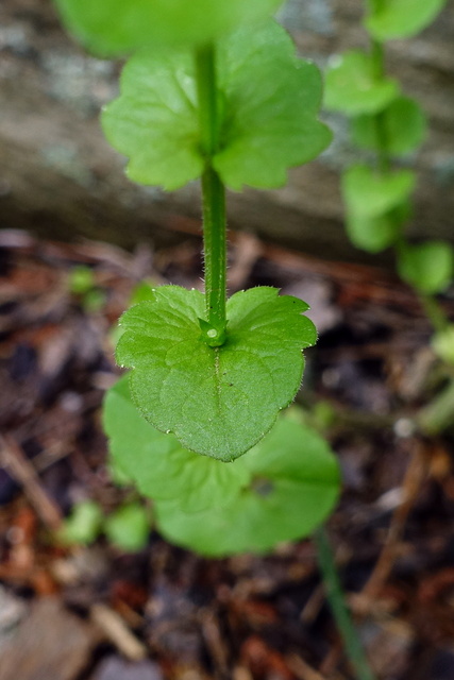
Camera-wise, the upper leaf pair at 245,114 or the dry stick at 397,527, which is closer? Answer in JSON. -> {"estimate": "upper leaf pair"}
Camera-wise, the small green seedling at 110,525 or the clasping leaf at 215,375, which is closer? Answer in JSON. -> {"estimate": "clasping leaf"}
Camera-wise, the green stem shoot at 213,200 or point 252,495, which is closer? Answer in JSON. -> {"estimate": "green stem shoot at 213,200"}
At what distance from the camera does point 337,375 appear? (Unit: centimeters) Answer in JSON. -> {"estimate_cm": 15.3}
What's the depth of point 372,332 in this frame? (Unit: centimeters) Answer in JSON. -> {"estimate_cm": 15.6}
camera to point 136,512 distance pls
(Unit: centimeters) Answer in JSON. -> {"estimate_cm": 14.2}
